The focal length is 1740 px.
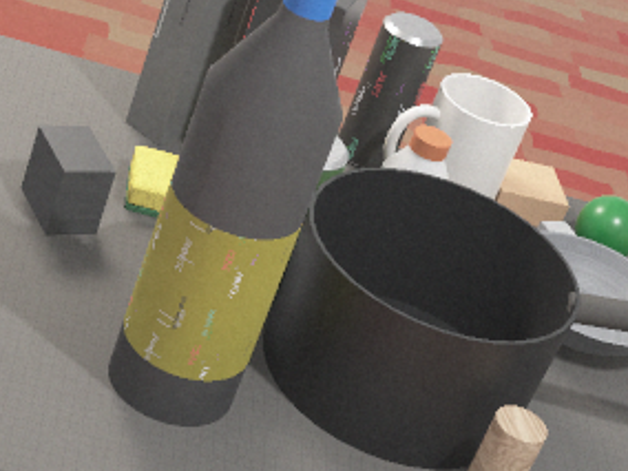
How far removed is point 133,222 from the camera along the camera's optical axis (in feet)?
4.347

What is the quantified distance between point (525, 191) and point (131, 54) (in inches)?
59.82

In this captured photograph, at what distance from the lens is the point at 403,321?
1129mm

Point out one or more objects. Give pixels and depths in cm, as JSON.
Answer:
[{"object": "can", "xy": [390, 85], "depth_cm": 145.8}, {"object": "box", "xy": [200, 23], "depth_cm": 136.6}, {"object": "ball", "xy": [611, 224], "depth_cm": 147.5}, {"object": "bottle", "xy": [231, 213], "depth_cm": 105.6}]

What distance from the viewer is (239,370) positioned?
1145 mm

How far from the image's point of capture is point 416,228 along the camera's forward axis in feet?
4.312

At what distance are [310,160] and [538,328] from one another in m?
0.300

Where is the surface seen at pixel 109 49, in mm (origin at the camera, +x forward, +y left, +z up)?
(2909, 345, 313)

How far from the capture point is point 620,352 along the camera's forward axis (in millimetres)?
1346

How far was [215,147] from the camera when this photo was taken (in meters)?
1.042

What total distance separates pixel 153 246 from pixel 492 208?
301 mm

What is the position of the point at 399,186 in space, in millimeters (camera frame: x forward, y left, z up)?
(1292, -63, 36)

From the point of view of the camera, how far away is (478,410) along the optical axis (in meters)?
1.172

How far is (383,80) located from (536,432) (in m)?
0.416

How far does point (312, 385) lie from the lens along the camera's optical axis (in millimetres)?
1186
